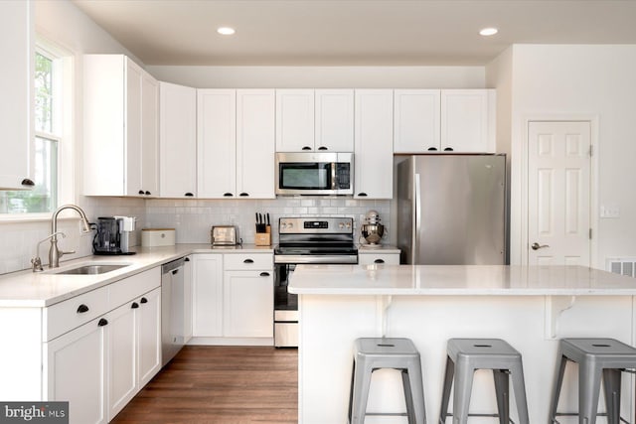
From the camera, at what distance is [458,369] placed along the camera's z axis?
208 centimetres

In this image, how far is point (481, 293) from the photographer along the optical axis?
6.93ft

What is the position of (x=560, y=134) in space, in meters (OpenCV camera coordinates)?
(2.17, -0.69, 4.17)

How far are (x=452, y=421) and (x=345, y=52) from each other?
331 centimetres

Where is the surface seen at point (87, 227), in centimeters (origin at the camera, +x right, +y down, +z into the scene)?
(-142, 10, 288)

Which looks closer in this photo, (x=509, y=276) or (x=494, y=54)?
(x=509, y=276)

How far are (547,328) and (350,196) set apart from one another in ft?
8.13

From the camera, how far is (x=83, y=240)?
11.4ft

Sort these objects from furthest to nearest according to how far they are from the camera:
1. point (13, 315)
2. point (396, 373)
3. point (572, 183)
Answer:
point (572, 183) > point (396, 373) > point (13, 315)

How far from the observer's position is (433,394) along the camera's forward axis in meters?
2.43

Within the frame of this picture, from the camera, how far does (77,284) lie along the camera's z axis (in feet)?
7.43

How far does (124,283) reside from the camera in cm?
272

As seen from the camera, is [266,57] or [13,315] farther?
[266,57]

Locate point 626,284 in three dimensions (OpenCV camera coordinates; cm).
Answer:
(149, 35, 226)

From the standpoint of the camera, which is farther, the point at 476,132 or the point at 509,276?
the point at 476,132

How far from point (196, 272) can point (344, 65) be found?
2.53m

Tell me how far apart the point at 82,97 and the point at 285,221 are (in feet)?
7.05

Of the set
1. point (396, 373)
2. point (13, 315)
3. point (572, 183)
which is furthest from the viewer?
point (572, 183)

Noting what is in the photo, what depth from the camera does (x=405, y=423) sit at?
241 cm

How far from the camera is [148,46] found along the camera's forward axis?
423 centimetres

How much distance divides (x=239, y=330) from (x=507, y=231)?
8.53 ft

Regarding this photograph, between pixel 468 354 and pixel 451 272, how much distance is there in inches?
24.9

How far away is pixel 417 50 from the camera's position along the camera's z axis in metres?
4.30
